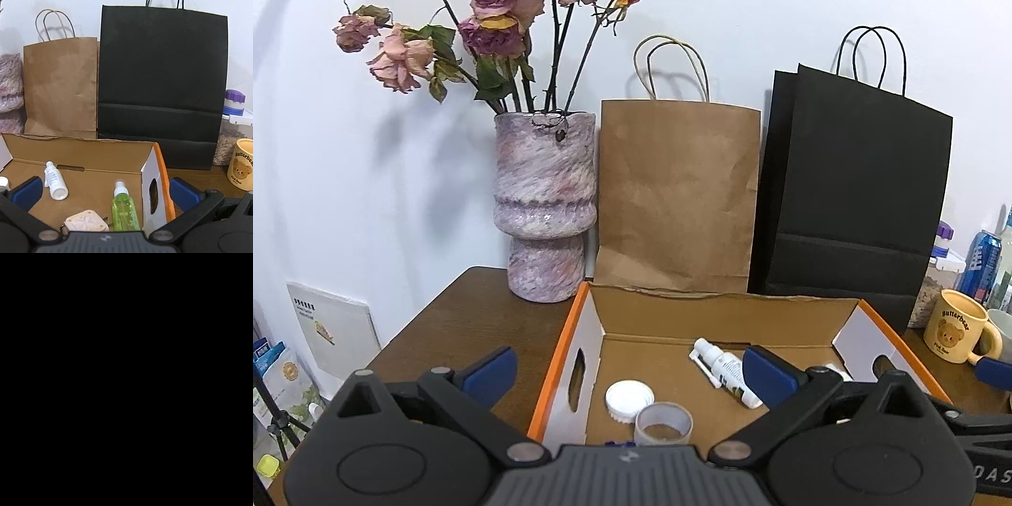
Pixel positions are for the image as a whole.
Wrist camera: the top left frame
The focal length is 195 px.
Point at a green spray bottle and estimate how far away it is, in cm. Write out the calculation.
Pixel: (124, 207)
Opposite edges: (111, 207), (134, 205)
Apparent span = sqrt((134 - 111)**2 + (207 - 205)**2) = 23 px
Physical span ~ 3.2 cm
Distance = focal length * physical span / apparent span = 195 * 3.2 / 23 = 27.1 cm
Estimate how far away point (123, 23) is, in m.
0.332
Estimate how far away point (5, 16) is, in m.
0.460
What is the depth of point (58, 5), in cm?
43.1
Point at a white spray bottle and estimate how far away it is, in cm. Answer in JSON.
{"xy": [55, 180], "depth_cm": 30.5}
